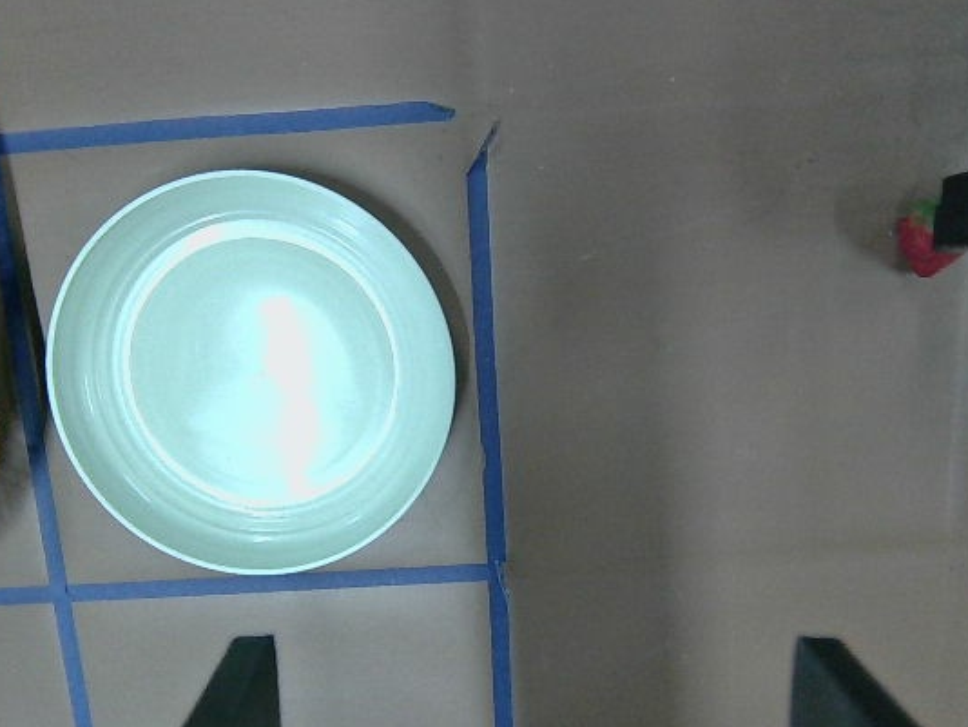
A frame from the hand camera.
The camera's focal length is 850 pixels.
Looking at the pale mint-green plate at pixel x=251, y=358, how wide is it?
Answer: 0.194 metres
Say the depth of the pale mint-green plate at pixel x=251, y=358.
Answer: 0.422 metres
